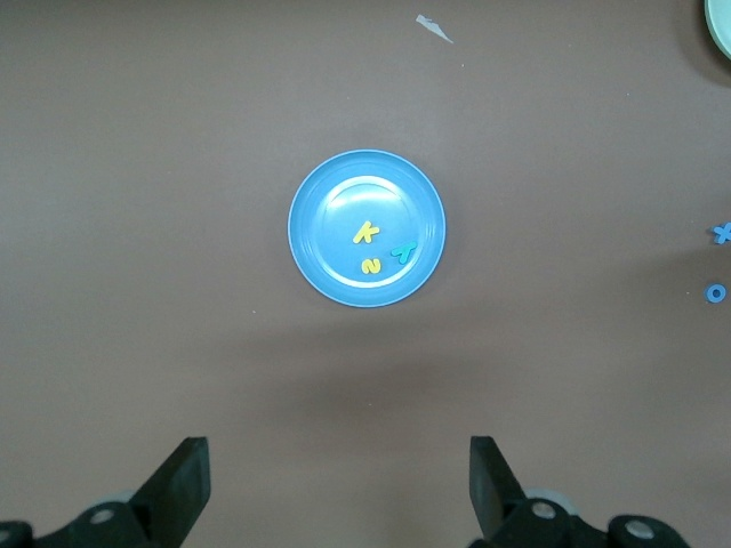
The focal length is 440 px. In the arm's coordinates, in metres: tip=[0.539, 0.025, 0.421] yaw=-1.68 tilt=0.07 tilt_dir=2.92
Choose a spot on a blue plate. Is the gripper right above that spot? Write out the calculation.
Blue plate: pixel (367, 214)
Going straight down, the gripper lands at: (363, 278)
Gap right in the image ~ 0.006 m
Gap up in the image ~ 0.082 m
Image right, in the arm's axes = (cos(yaw), sin(yaw)) = (cos(-1.68), sin(-1.68)) = (-0.109, -0.994)
Image up, in the arm's axes = (-sin(yaw), cos(yaw)) = (0.994, -0.109)
Move = gap right * image right + gap up * image up = 0.006 * (-0.109, -0.994) + 0.082 * (0.994, -0.109) = (0.081, -0.015) m
New position = tip + move = (0.539, 0.025) + (0.081, -0.015) = (0.620, 0.010) m
Length of the move = sqrt(0.081**2 + (-0.015)**2) = 0.082 m
Lined up (within 0.02 m)? 0.082 >= 0.02, so no
